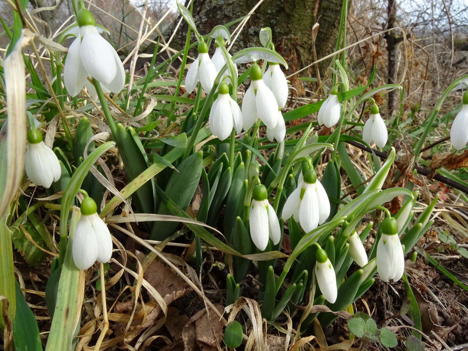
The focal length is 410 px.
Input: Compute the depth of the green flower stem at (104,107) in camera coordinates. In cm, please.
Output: about 15.9 cm
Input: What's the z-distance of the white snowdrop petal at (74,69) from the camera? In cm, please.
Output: about 14.1 cm
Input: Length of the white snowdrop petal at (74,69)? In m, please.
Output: about 0.023 m
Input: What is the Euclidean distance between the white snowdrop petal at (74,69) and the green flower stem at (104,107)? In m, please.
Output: about 0.021 m
